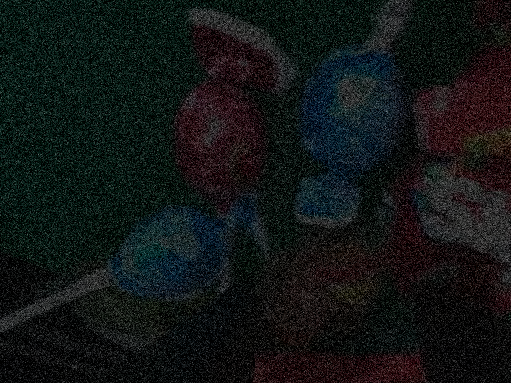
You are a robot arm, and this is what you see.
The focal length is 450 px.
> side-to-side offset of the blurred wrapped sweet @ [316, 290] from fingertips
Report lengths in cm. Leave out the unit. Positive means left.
+0.6
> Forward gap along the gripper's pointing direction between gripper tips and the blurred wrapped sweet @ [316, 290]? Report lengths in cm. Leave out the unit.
0.6
